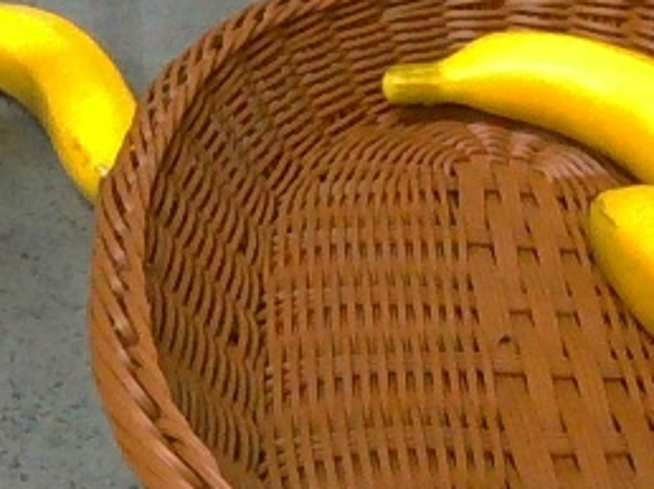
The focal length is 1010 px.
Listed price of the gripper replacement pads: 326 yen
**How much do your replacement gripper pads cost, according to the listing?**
The replacement gripper pads cost 326 yen.

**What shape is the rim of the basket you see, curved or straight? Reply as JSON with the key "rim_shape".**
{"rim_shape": "curved"}

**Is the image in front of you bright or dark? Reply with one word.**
Bright

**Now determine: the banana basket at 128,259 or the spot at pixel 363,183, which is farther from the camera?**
spot at pixel 363,183

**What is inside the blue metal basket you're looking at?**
It's brown wicker, holding yellow bananas.

